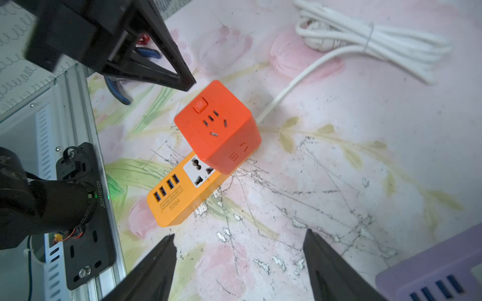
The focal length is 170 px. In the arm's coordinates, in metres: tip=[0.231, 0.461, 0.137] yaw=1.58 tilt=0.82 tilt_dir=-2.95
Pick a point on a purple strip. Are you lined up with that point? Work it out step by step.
Purple strip: pixel (430, 273)
Where the gripper would land if it went straight down: (258, 227)
Gap right in the picture ≈ 0.142 m
Gap up in the picture ≈ -0.026 m
Picture right, in the arm's axes = (cos(yaw), sin(yaw)) = (cos(1.58), sin(1.58)) = (-0.009, 1.000)
Picture up, in the arm's axes = (-sin(yaw), cos(yaw)) = (-1.000, -0.009)
Move = gap right * picture right + gap up * picture up = 0.142 * (-0.009, 1.000) + (-0.026) * (-1.000, -0.009) = (0.025, 0.142) m
New position = tip + move = (0.231, 0.461) + (0.025, 0.142) = (0.256, 0.603) m
Distance to move = sqrt(0.025^2 + 0.142^2) = 0.144 m
Lined up (within 0.02 m)? 0.144 >= 0.02, so no
